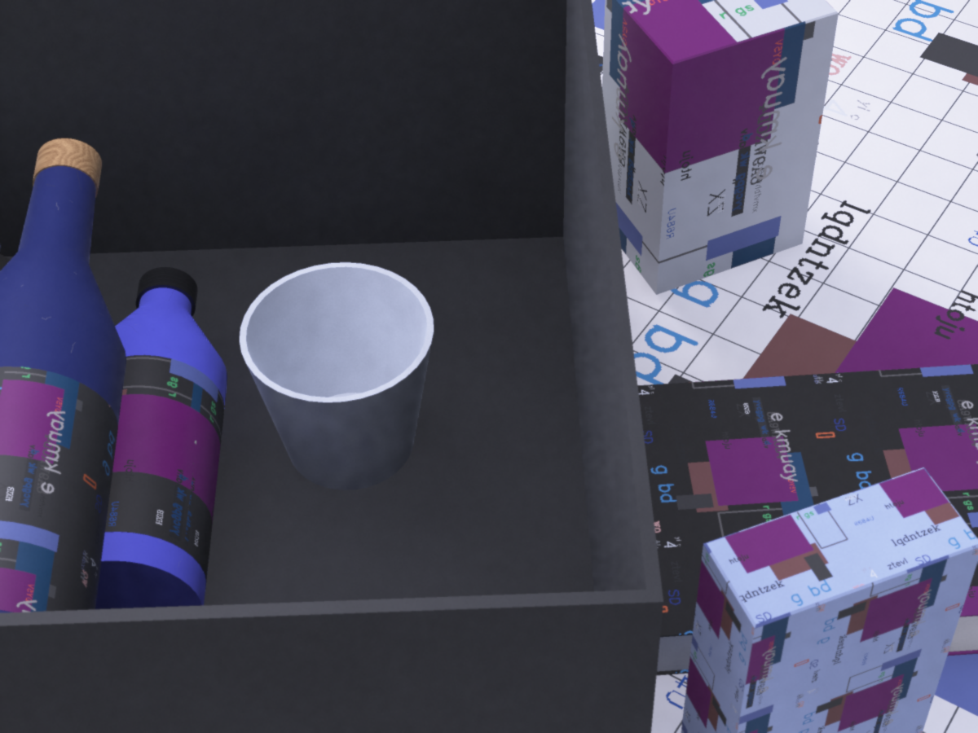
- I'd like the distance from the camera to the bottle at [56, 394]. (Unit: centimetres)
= 67.9
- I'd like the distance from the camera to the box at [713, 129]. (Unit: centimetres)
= 83.3
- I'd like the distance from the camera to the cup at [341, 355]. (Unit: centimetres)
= 83.7
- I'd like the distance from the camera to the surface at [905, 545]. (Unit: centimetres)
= 56.7
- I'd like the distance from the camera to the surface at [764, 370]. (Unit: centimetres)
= 86.6
